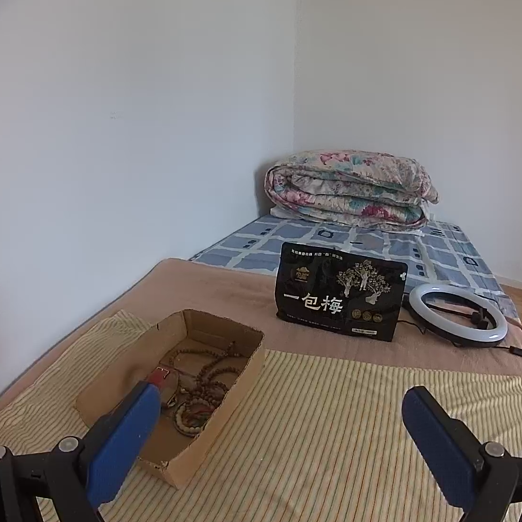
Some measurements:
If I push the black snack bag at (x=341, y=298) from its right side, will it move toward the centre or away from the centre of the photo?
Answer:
toward the centre
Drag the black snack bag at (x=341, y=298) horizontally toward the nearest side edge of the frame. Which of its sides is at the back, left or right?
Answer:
left
